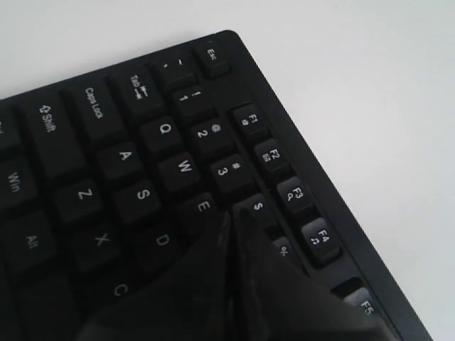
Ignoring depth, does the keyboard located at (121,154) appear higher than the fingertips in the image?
Yes.

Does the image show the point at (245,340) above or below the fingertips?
The point at (245,340) appears below the fingertips in the image.

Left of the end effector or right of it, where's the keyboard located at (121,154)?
Left.

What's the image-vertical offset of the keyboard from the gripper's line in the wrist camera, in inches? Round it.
Up: 1 inch.

